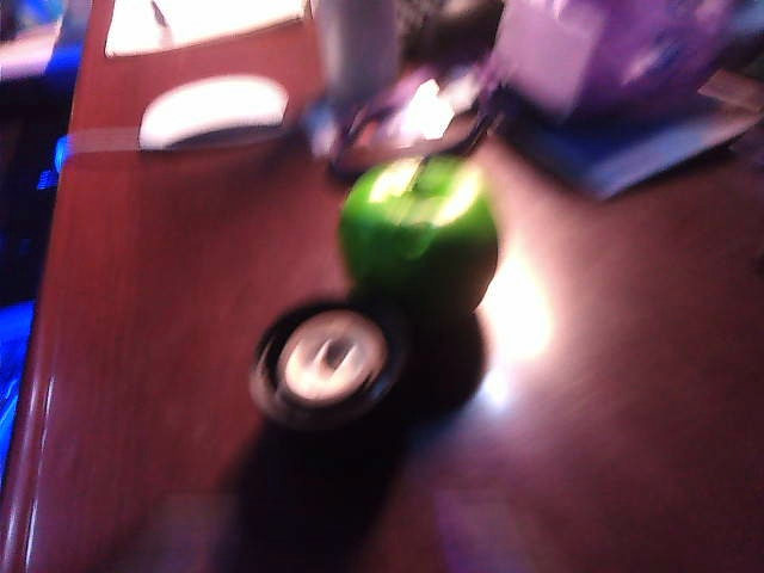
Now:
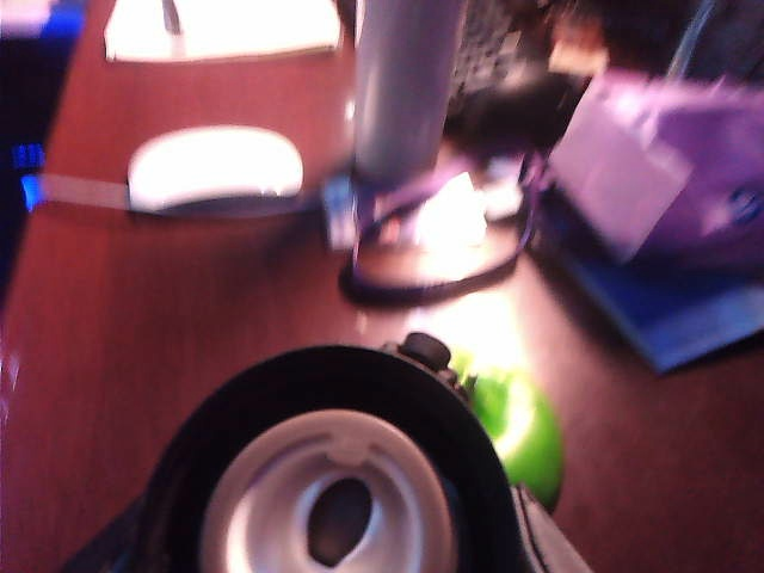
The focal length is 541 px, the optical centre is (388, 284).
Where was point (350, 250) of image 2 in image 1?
[331, 155]
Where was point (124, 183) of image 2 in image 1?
[135, 133]
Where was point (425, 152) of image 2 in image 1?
[387, 74]
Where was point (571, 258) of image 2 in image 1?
[520, 134]
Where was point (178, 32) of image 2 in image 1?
[164, 25]
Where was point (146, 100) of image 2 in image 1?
[144, 78]
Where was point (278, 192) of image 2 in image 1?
[265, 122]
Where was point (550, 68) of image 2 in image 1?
out of view
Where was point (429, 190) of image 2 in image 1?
[393, 104]
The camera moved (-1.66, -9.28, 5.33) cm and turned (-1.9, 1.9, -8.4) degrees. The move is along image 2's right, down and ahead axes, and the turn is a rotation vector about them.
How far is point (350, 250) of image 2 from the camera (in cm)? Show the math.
Match in image 1: (331, 155)
Lens distortion: small
With the camera's turn undone = (331, 155) rotated by (1.9, -1.9, 8.4) degrees = (333, 127)
Parallax in y = 127 - 250 = -123 px
Pixels from centre = 127 - 284 = -157 px
Depth = (focal length * move down - pixels from centre * move ahead) / parallax = (541 * (-9.28) - (-157) * 5.33) / (-123) = (-5020.48 - (-836.81)) / (-123) = -4183.67 / (-123) = 34.0 cm
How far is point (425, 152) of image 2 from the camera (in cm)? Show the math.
Match in image 1: (387, 74)
Lens distortion: small
With the camera's turn undone = (387, 74) rotated by (1.9, -1.9, 8.4) degrees = (401, 54)
Parallax in y = 54 - 152 = -98 px
Pixels from centre = 54 - 284 = -230 px
Depth = (focal length * move down - pixels from centre * move ahead) / parallax = (541 * (-9.28) - (-230) * 5.33) / (-98) = (-5020.48 - (-1225.9)) / (-98) = -3794.58 / (-98) = 38.7 cm
